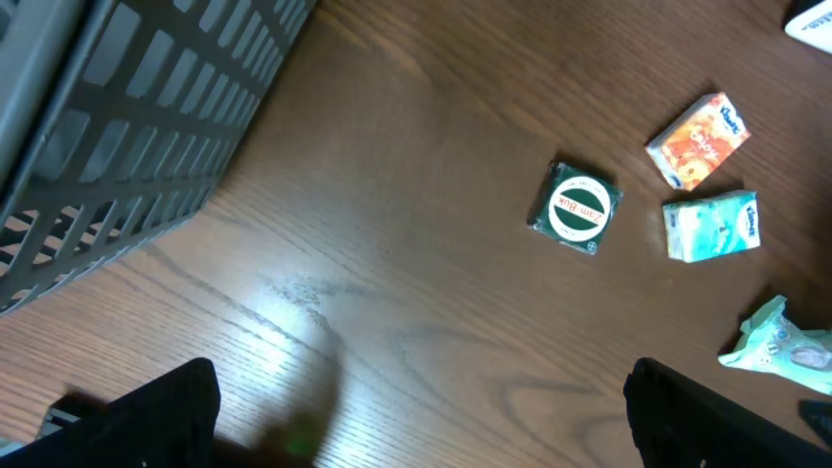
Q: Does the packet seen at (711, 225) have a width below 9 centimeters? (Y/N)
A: Y
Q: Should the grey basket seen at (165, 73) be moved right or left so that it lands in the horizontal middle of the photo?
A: right
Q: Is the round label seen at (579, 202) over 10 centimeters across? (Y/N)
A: N
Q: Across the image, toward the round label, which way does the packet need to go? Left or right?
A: left
